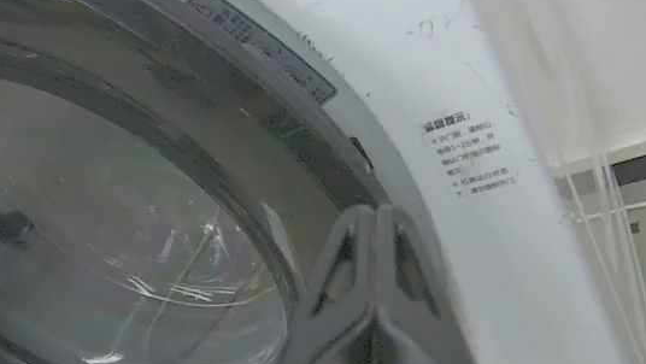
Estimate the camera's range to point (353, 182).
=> 236mm
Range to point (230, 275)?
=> 435mm
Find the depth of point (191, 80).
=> 225mm
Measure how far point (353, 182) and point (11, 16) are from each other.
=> 149mm
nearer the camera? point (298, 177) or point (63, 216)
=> point (298, 177)
